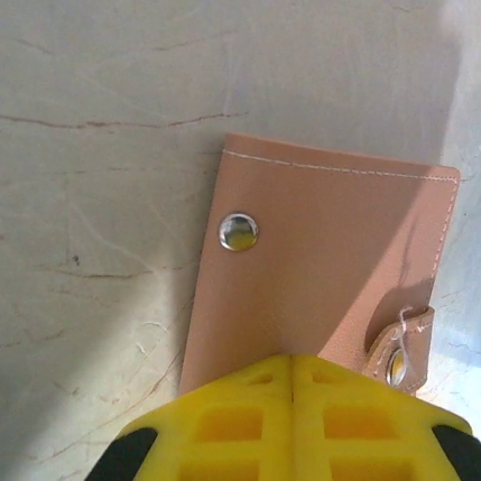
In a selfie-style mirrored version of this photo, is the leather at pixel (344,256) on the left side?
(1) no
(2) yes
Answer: (2)
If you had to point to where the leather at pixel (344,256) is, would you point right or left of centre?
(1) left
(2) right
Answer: (2)
